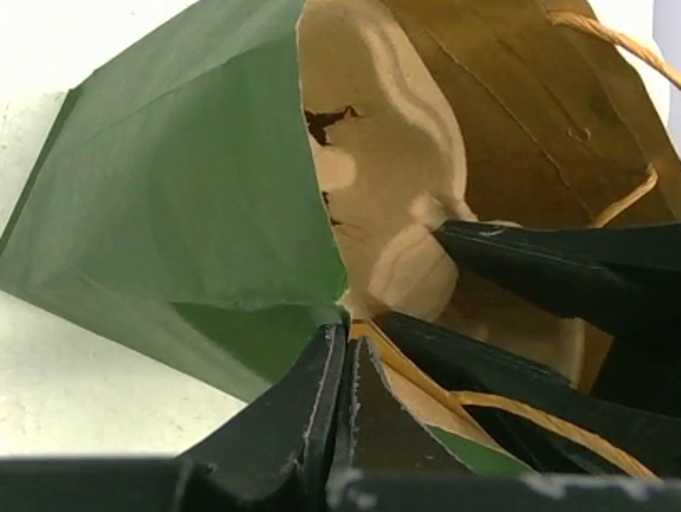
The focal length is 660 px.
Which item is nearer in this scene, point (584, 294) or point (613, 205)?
point (584, 294)

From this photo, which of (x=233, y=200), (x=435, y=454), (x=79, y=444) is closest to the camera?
(x=435, y=454)

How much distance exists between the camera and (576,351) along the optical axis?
9.53 inches

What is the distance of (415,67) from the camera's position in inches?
8.97

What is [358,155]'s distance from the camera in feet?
0.802

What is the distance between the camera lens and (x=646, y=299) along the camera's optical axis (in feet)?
0.664

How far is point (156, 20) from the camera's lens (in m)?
0.385

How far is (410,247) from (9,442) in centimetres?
24.7

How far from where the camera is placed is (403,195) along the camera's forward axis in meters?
0.242

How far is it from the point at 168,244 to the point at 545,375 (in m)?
0.114

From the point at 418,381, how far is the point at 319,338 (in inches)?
3.28

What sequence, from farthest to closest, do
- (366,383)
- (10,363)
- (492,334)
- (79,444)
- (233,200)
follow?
(79,444) > (10,363) > (492,334) > (233,200) > (366,383)

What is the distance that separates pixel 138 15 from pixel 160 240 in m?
0.241

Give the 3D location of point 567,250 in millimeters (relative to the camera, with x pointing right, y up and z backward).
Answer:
(73, 2, -210)

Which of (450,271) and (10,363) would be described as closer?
(450,271)

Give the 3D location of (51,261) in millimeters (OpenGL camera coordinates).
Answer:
(-112, -2, -261)

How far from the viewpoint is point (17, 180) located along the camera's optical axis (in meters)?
0.343

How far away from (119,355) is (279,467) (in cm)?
33.0

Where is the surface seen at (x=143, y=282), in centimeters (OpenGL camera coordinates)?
(-5.7, -0.8, -19.5)

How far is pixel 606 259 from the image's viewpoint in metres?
0.199

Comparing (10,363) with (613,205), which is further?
(10,363)

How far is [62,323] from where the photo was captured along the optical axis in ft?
1.181

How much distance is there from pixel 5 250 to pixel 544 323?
255 mm
